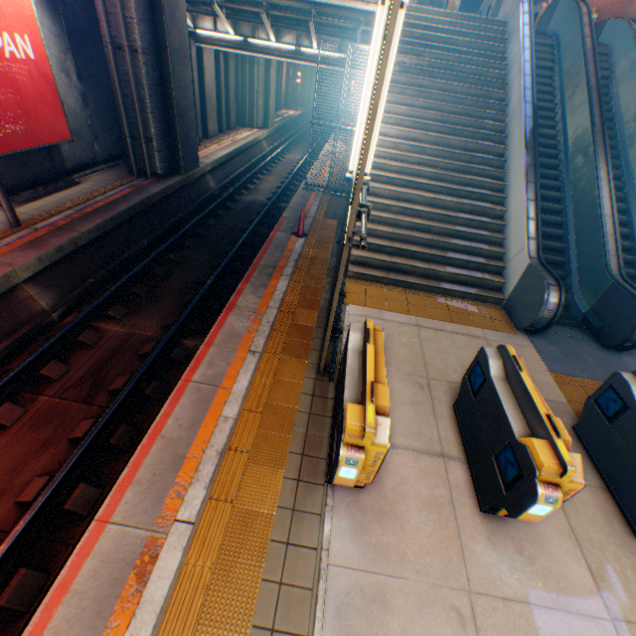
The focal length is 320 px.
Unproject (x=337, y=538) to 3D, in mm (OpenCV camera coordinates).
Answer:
(217, 2469, 3566)

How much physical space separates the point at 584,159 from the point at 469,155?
10.0ft

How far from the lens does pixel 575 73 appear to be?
9883mm

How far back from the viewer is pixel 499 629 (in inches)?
124

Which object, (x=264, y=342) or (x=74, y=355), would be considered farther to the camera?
(x=74, y=355)

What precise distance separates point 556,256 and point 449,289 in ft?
11.4

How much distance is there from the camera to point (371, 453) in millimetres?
3299

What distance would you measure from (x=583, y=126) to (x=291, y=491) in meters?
12.2

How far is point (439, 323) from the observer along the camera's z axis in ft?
23.3

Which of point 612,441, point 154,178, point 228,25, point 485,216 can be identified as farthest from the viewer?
point 228,25

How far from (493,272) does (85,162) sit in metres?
13.9

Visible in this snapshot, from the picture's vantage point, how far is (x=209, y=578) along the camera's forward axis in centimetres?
316

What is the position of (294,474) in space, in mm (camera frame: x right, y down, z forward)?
(-300, 2009, 4082)

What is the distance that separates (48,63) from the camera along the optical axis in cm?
864

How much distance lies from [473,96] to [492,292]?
21.9 ft

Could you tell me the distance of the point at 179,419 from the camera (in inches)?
176

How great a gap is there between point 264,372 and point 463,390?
321 cm

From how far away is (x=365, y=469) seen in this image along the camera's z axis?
3502 millimetres

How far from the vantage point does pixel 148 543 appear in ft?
10.9

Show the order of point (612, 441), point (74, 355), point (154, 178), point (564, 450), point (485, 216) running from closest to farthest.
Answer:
point (564, 450) → point (612, 441) → point (74, 355) → point (485, 216) → point (154, 178)

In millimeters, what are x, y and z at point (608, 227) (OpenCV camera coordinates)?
(7230, -2262, 7910)

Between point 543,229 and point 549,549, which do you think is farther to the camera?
point 543,229

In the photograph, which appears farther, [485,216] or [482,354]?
[485,216]
